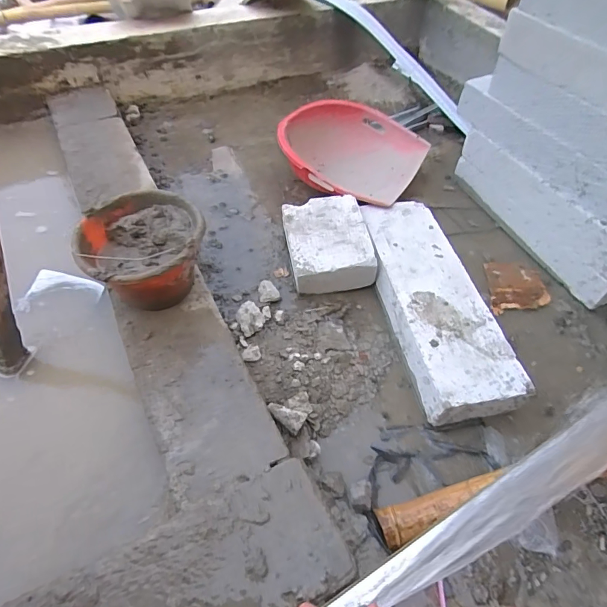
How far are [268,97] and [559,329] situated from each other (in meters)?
1.437

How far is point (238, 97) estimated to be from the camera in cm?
175.1

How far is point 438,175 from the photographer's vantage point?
1418 mm

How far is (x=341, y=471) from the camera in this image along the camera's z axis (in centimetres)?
78.1

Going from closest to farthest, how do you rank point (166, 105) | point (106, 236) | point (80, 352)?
point (106, 236) < point (80, 352) < point (166, 105)

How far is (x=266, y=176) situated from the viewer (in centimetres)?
141.2

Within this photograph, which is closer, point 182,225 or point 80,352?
point 182,225

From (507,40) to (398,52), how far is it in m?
0.915

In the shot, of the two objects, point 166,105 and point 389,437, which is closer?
point 389,437

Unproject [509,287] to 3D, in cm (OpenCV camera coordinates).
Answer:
(56.1, -4.3, 111.6)

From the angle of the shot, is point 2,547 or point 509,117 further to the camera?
point 509,117

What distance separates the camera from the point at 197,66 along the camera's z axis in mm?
1634

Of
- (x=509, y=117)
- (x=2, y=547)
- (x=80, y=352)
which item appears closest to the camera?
(x=2, y=547)

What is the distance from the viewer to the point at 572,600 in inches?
26.68

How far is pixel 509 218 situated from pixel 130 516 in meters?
1.252

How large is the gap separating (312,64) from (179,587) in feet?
6.548

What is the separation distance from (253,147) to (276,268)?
0.629 metres

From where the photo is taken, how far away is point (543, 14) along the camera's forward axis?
0.993 m

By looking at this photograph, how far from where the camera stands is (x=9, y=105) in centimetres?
143.6

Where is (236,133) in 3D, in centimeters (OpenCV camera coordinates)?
(-24.9, -62.9, 152.4)

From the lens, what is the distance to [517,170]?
3.883 feet

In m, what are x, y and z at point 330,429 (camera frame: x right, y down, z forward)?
(0.056, 0.256, 0.834)

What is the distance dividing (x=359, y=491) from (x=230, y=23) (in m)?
1.759
